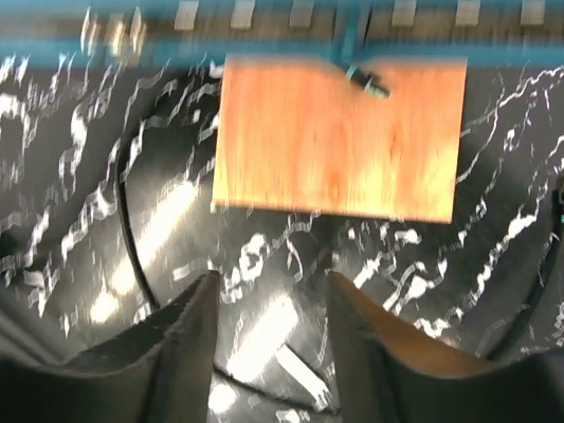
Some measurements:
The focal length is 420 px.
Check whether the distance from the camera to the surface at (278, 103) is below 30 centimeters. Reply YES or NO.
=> NO
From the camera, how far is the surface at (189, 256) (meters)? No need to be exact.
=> 0.41 meters
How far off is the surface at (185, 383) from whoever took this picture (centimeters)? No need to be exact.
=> 9 centimeters
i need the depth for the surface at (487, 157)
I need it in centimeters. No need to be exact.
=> 39 centimeters
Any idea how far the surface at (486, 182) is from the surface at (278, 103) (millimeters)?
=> 207 millimeters
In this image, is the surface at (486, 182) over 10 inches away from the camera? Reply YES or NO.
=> YES
